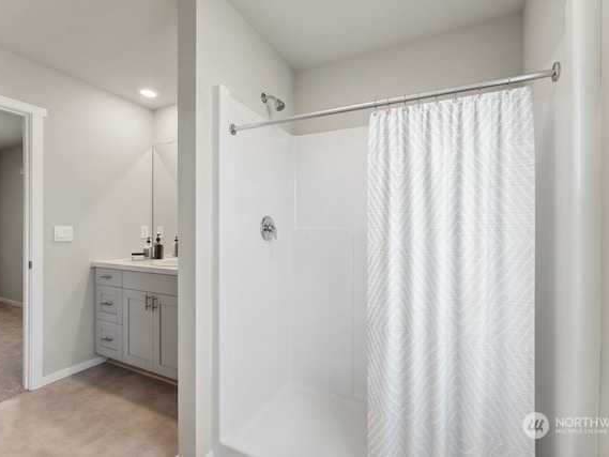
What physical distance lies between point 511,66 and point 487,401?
71.8 inches

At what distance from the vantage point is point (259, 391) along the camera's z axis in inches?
71.8

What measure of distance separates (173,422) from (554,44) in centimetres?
272

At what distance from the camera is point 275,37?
1945 mm

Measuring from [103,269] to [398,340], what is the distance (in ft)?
8.43

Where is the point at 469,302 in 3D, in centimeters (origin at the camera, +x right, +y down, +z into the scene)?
(61, 27, 107)

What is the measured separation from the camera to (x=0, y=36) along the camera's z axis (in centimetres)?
199

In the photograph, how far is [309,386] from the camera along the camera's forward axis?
6.90ft

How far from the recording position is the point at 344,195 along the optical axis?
201 centimetres

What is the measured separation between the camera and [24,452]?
159cm

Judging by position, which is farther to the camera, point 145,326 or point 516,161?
point 145,326

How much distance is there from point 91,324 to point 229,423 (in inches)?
71.9

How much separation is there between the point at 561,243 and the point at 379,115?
82 cm

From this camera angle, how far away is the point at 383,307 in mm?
1195

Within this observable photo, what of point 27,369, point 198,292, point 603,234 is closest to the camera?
point 603,234

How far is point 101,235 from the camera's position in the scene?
8.89 ft

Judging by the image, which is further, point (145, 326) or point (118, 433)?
point (145, 326)

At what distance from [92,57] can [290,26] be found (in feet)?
5.06

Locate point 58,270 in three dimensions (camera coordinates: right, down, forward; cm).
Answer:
(-196, 33, 239)

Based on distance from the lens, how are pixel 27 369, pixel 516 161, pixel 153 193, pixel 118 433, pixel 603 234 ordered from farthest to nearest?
pixel 153 193 → pixel 27 369 → pixel 118 433 → pixel 516 161 → pixel 603 234

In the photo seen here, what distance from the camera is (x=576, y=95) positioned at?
864 millimetres

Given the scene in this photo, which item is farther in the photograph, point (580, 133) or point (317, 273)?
point (317, 273)

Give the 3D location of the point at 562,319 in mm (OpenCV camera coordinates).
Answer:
(855, 301, 949)
